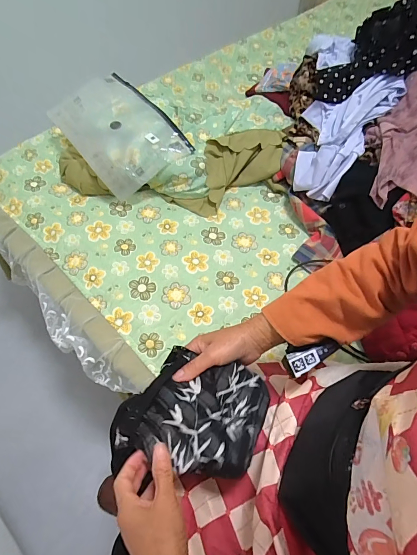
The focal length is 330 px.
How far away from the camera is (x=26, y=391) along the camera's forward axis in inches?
36.81

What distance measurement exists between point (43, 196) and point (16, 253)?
0.513 ft

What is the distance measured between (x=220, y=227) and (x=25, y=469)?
779mm

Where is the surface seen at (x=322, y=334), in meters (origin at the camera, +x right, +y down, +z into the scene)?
(0.135, 0.068, 0.393)

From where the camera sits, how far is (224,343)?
16.28 inches

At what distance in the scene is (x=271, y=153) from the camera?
0.82m

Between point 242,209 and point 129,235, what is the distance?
26.9cm

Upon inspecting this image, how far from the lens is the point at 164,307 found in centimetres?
63.2

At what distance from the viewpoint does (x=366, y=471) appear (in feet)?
0.83

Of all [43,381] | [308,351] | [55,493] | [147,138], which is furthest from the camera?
[43,381]

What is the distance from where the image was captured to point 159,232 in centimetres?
74.1

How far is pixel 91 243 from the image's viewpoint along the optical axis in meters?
0.71

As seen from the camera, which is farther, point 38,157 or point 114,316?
point 38,157

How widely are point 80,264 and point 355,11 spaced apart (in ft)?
5.81

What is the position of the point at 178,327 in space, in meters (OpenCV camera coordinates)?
(-0.055, 0.092, 0.610)

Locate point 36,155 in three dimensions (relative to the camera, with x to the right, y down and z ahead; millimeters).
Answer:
(-454, -323, 876)

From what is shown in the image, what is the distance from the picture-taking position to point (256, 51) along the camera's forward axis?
1.25 meters

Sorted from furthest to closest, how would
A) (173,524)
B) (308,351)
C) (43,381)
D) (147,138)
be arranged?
(43,381) → (147,138) → (308,351) → (173,524)

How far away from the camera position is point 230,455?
365 millimetres

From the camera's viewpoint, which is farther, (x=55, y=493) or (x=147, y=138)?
(x=55, y=493)

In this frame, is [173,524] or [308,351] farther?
[308,351]

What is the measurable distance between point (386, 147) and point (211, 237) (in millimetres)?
394

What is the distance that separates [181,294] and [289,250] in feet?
0.84
